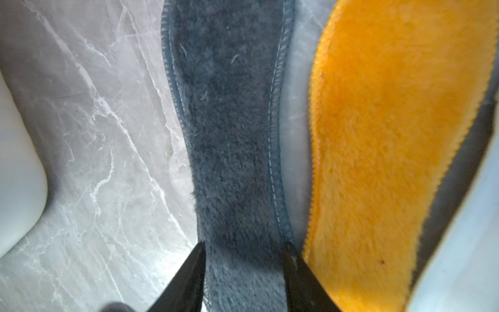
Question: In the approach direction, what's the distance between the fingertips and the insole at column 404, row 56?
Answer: Roughly 3.8 cm.

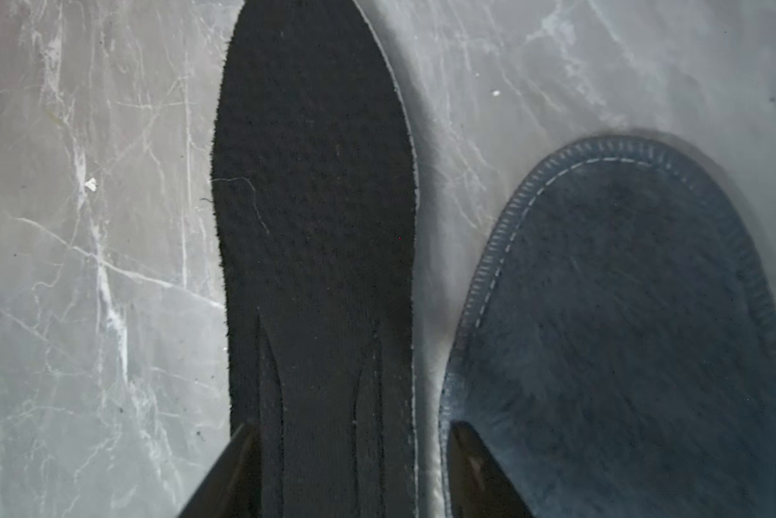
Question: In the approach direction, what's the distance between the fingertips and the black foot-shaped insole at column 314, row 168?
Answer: Roughly 7.9 cm.

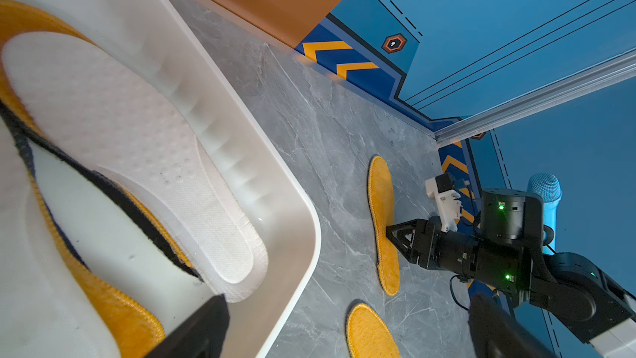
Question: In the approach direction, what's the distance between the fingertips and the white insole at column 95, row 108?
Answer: Roughly 12.1 cm.

